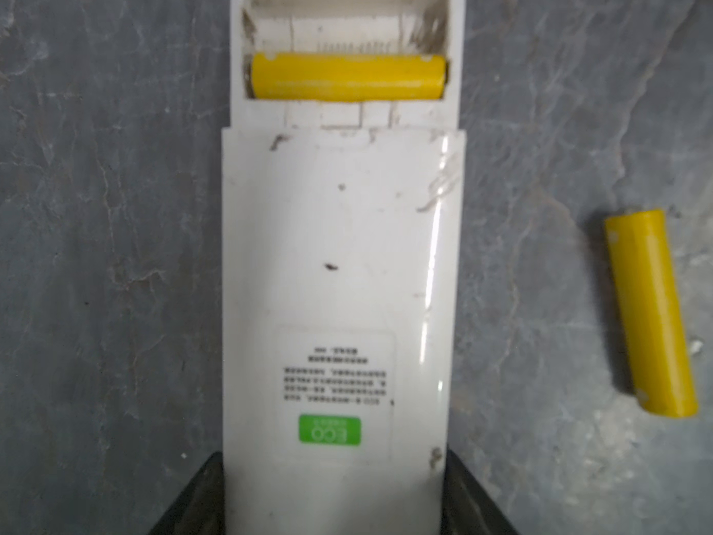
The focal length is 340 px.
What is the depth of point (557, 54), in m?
0.085
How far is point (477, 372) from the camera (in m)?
0.093
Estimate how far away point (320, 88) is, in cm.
7.6
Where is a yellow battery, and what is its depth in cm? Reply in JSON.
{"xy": [636, 233], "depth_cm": 7.5}
